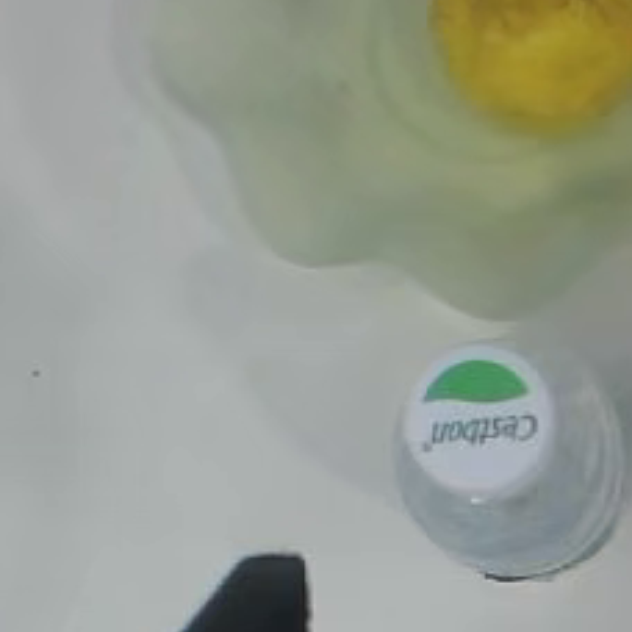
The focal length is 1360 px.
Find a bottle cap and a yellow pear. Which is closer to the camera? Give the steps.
Bottle cap: at (483, 406), depth ≈ 27.9 cm
Yellow pear: at (539, 6), depth ≈ 41.2 cm
Compare the depths: 27.9 < 41.2
Answer: bottle cap
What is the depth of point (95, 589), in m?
0.46
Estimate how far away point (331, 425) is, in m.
0.46
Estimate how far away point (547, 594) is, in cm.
44.2
